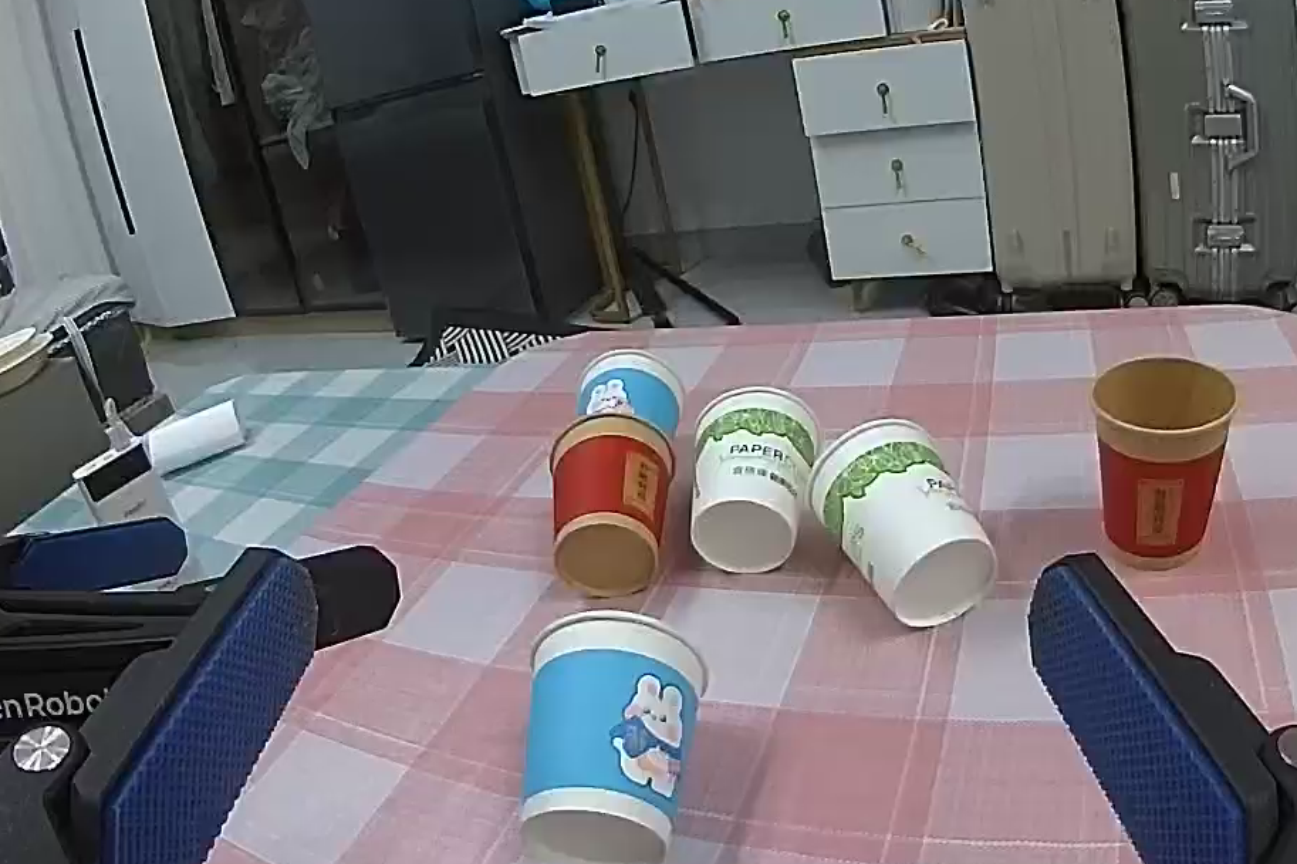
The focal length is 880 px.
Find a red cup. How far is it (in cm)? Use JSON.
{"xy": [612, 465], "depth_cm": 46.5}
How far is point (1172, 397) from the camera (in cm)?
37.6
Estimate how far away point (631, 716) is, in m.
0.291
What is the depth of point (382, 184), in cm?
217.7
